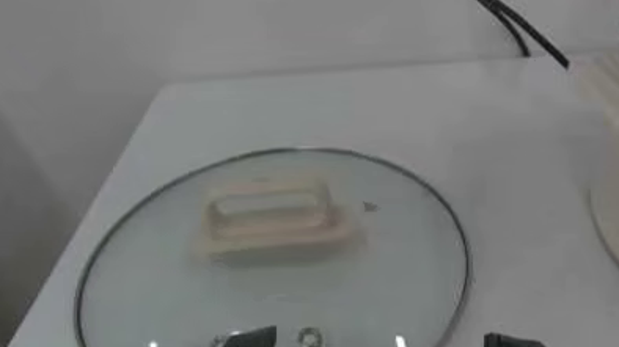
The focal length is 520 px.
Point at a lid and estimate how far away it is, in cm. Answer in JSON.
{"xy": [297, 241], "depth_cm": 35.6}
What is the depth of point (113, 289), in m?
0.37
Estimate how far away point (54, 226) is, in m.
0.76
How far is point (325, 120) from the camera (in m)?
0.54
